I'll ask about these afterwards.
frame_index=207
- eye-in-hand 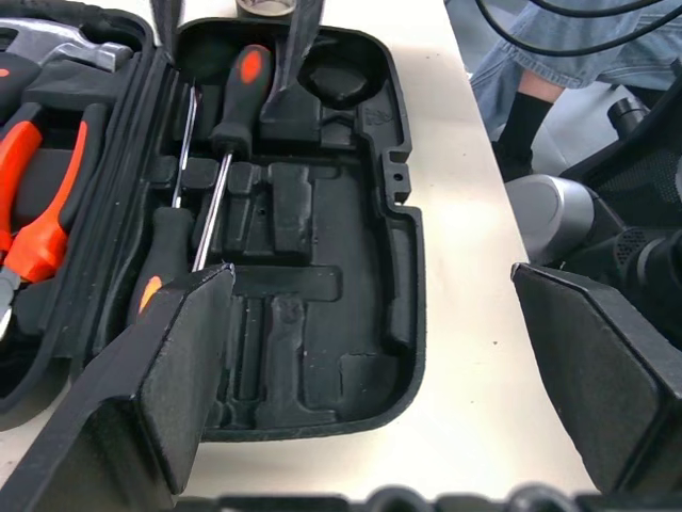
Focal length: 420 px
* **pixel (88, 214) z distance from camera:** 18.6 cm
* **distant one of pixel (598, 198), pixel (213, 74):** pixel (598, 198)
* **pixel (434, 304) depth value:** 21.3 cm
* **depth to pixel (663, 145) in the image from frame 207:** 50.0 cm
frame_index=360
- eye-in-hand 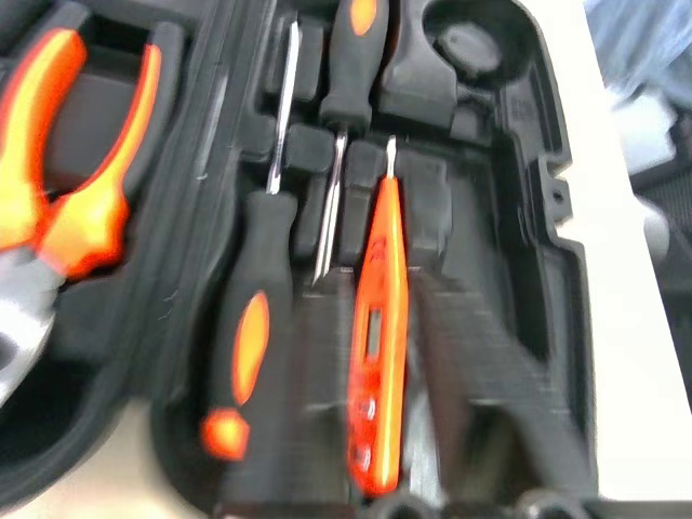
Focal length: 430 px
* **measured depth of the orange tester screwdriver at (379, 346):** 13.4 cm
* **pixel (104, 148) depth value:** 14.0 cm
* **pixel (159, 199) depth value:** 13.0 cm
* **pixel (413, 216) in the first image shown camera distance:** 20.2 cm
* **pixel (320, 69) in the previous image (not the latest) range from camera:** 26.4 cm
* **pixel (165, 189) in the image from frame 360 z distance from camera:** 13.2 cm
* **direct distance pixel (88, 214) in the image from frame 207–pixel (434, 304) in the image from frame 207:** 16.7 cm
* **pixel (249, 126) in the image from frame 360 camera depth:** 15.3 cm
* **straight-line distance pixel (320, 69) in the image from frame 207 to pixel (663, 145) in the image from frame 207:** 46.6 cm
